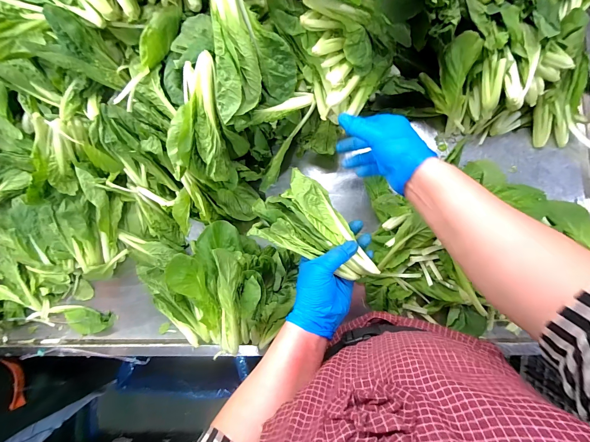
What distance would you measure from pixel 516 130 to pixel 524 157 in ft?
0.155

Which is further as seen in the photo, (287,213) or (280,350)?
(287,213)

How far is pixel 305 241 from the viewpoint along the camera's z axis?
37.9cm

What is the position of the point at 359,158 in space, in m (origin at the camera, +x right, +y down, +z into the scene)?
(0.094, -0.090, 0.411)

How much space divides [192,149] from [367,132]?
23.9cm

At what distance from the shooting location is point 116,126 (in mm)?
416

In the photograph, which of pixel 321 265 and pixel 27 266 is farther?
pixel 27 266

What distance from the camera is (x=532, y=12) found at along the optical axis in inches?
15.27

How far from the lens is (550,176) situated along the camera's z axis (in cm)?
46.9

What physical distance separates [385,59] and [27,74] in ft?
1.884

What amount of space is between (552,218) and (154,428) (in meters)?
1.787

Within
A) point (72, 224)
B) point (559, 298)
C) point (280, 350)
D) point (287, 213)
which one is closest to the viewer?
point (559, 298)

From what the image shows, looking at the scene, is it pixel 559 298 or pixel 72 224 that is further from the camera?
pixel 72 224

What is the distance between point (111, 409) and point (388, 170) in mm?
1787

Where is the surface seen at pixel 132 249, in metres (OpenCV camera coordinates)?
(-0.317, 0.056, 0.551)

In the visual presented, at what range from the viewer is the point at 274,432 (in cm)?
24.8

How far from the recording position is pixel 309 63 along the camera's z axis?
399mm

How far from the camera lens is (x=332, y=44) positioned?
362 millimetres

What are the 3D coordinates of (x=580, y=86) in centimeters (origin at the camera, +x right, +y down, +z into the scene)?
(43.3, -20.5, 42.9)

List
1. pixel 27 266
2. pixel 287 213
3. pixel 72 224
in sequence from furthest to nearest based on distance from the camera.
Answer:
pixel 27 266, pixel 72 224, pixel 287 213

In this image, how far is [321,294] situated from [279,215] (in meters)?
0.114

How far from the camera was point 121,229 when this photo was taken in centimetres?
53.4

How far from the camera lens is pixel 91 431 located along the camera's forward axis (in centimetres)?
134.6
